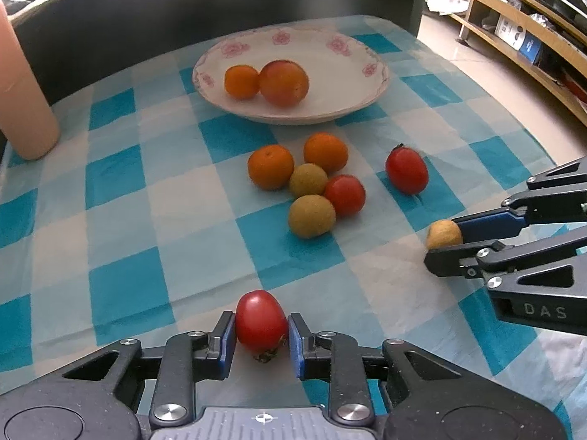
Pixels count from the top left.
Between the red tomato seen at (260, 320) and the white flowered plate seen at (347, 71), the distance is 26.9 centimetres.
